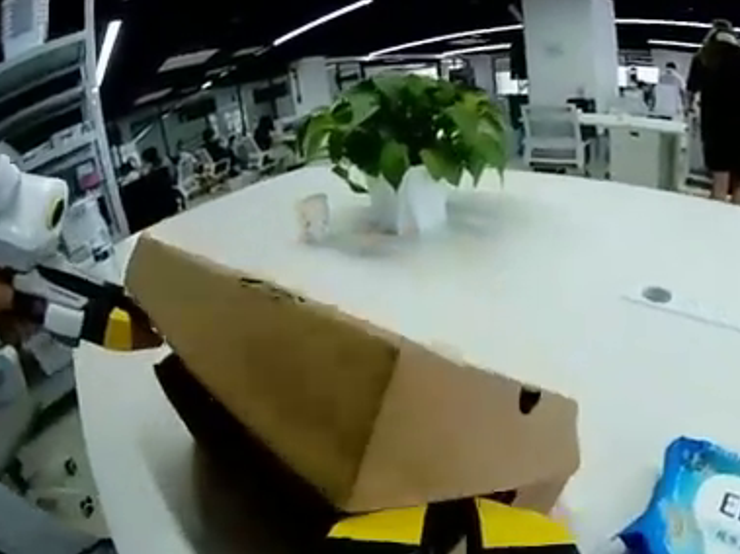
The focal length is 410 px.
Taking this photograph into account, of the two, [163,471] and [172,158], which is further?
[172,158]

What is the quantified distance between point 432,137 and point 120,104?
6416mm

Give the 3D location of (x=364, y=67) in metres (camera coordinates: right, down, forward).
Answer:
(-0.224, -3.406, 6.120)

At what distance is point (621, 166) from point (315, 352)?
3.260 meters

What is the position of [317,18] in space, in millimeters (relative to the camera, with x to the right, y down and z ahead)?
(-918, -3671, 5045)

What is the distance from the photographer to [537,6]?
14.487ft

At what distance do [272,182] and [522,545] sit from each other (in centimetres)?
176.1

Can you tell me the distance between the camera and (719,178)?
189.6 centimetres

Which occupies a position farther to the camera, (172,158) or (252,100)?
(252,100)

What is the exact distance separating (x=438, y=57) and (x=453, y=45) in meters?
0.311

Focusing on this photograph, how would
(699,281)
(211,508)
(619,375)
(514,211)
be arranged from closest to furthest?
(211,508), (619,375), (699,281), (514,211)

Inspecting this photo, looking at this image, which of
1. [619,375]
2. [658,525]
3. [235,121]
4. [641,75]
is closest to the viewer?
[658,525]

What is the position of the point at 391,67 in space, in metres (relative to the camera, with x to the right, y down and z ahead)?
(0.214, -3.380, 6.047)

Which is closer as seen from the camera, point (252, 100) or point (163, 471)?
point (163, 471)

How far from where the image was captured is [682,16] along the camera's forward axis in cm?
380.6

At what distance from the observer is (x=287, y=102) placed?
20.461 feet

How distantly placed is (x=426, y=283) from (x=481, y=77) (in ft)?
19.909

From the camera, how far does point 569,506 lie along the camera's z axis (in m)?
0.219

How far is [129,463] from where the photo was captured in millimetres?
334

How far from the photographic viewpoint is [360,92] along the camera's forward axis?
61.9 cm

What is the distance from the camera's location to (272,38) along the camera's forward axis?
547.3cm

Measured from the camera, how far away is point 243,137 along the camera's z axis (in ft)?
18.788

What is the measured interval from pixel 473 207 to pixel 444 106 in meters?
0.277
